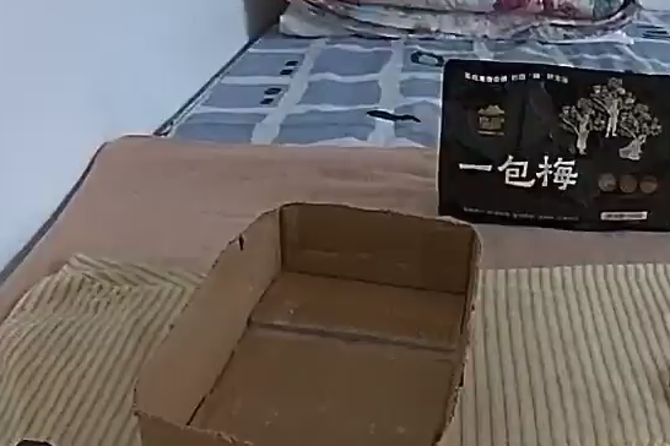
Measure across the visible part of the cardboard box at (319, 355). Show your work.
True size ≈ 18.9 cm
Opposite edges: (176, 324), (458, 386)
Apparent size = √((458 − 176)² + (386 − 324)²) = 289 px
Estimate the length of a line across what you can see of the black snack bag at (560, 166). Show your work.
True size ≈ 14.8 cm
Opposite edges: (556, 225), (569, 68)
Apparent size = √((569 − 556)² + (225 − 68)²) = 158 px
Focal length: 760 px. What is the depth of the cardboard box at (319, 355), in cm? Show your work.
Depth = focal length × true size / apparent size = 760 × 18.9 / 289 = 49.7 cm
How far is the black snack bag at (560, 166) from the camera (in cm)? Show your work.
Depth = focal length × true size / apparent size = 760 × 14.8 / 158 = 71.2 cm
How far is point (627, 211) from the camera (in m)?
0.690
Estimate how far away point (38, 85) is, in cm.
68.4
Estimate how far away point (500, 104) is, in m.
0.683
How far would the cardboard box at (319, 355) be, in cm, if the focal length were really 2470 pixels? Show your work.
Depth = focal length × true size / apparent size = 2470 × 18.9 / 289 = 161.5 cm
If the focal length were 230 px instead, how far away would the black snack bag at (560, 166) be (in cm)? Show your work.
Depth = focal length × true size / apparent size = 230 × 14.8 / 158 = 21.5 cm
